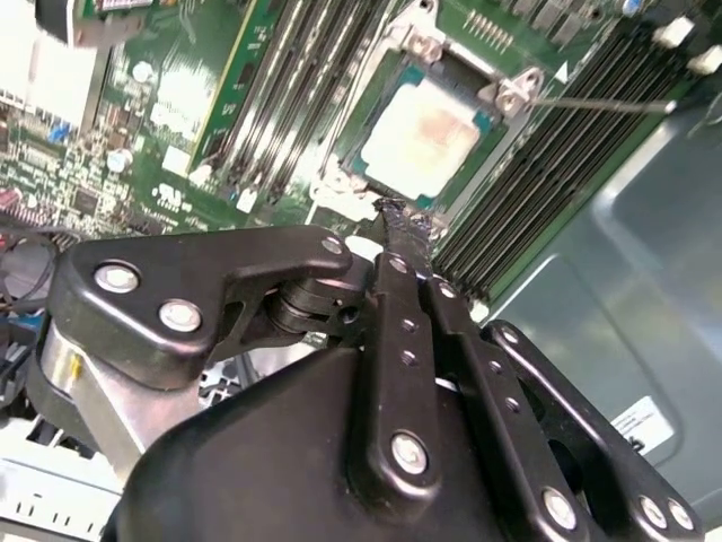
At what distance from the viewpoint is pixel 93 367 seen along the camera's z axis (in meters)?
0.07

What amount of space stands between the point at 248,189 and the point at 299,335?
0.385 feet

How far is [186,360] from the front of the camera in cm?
6.7

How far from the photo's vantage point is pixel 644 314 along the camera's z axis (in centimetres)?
17.0

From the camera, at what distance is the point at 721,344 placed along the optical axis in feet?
0.46

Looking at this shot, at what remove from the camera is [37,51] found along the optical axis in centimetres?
18.4

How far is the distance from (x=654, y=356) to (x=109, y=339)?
17.1 centimetres

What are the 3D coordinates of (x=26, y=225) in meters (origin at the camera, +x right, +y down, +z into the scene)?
(-0.175, -0.023, 0.233)

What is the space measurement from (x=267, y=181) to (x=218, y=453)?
174mm

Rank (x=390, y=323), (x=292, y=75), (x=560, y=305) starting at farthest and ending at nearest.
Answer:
(x=560, y=305) → (x=292, y=75) → (x=390, y=323)

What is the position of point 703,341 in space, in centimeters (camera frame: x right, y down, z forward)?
(11.3, 2.4, 14.6)

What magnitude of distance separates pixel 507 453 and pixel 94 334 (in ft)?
0.22

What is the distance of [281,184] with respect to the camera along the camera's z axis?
8.62 inches

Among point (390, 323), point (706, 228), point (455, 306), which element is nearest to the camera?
point (390, 323)

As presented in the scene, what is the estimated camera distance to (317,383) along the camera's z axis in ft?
0.25

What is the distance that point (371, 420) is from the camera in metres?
0.07

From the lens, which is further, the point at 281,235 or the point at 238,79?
the point at 238,79

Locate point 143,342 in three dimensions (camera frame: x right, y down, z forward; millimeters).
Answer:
(-31, 11, 64)

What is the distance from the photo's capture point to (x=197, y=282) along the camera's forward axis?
0.259ft

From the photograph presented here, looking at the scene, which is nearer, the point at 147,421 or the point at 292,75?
the point at 147,421

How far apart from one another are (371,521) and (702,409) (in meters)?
0.13

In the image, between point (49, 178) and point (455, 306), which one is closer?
point (455, 306)

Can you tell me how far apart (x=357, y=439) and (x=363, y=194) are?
0.17 metres
